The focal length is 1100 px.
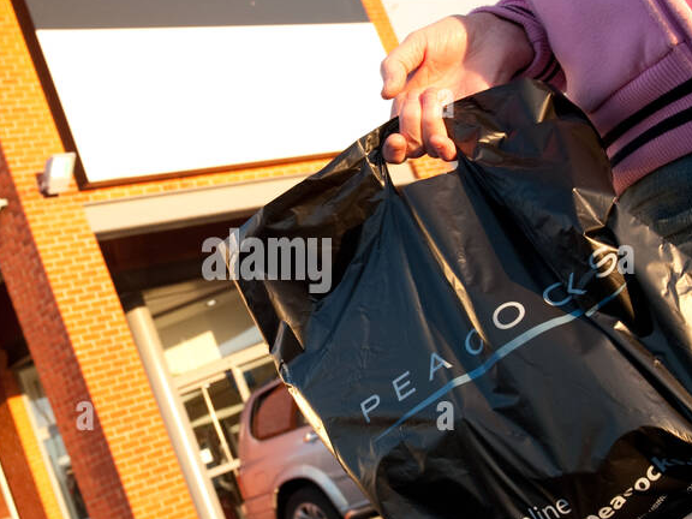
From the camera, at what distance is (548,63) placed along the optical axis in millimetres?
1636

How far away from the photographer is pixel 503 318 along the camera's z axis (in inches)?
51.9

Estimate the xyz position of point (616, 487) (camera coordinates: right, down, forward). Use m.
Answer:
(0.30, 0.26, 1.25)

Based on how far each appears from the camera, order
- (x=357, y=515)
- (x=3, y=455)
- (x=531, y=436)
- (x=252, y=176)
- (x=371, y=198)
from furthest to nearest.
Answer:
1. (x=3, y=455)
2. (x=252, y=176)
3. (x=357, y=515)
4. (x=371, y=198)
5. (x=531, y=436)

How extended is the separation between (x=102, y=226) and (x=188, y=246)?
3170 mm

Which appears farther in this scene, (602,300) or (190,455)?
(190,455)

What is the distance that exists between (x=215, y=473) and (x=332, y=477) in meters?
5.15

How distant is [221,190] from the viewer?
11638 millimetres

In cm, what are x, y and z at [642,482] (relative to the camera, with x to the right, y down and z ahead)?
(33, 25, 125)

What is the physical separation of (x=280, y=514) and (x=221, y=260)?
9360mm

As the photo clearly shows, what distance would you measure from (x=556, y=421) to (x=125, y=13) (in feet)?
35.6

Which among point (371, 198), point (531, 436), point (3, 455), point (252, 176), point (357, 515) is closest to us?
point (531, 436)

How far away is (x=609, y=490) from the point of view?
4.11 ft

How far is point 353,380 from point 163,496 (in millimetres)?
8951

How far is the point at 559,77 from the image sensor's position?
5.46 ft

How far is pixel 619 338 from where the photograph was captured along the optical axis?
1272 mm

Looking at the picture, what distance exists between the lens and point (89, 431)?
32.5 feet

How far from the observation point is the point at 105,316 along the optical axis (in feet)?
33.9

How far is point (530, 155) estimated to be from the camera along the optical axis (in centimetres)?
140

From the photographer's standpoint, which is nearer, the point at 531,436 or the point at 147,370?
the point at 531,436

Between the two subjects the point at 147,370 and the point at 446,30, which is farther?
the point at 147,370

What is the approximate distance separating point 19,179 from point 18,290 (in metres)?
1.06

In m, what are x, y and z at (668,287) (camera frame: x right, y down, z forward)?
(0.37, 0.03, 1.28)
